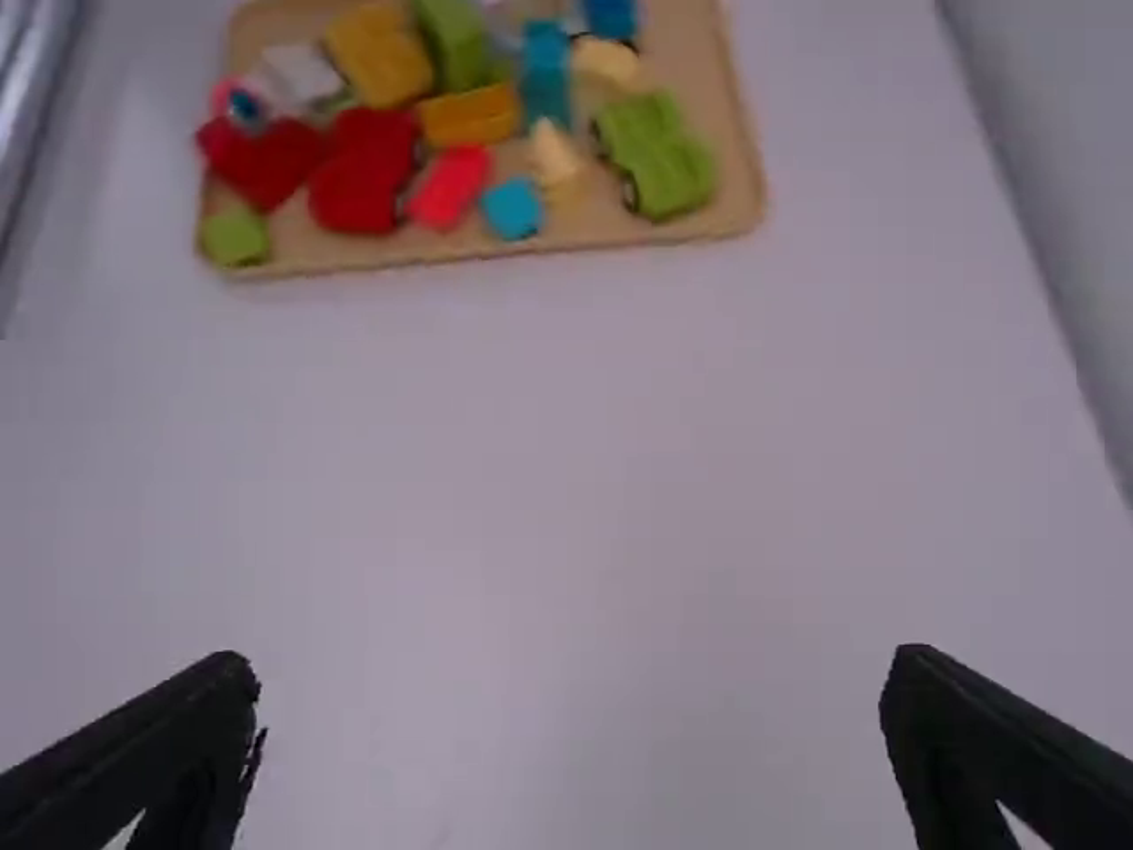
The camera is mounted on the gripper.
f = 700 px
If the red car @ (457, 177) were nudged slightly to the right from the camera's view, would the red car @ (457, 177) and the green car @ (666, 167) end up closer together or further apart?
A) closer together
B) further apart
A
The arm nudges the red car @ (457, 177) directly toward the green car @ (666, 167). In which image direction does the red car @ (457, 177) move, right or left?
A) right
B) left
A
